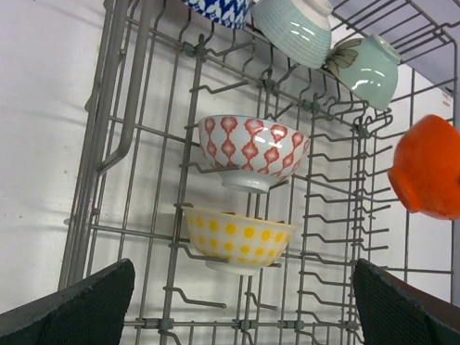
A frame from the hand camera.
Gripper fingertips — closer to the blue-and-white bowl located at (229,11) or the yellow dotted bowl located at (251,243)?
the yellow dotted bowl
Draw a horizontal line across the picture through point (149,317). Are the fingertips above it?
yes
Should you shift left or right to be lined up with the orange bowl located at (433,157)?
right
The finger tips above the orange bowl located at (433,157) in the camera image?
no
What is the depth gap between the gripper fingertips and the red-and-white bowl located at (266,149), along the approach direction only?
about 185 millimeters
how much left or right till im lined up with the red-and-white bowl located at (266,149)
right 16 millimeters
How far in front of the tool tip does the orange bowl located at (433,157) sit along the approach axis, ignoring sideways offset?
about 187 millimeters
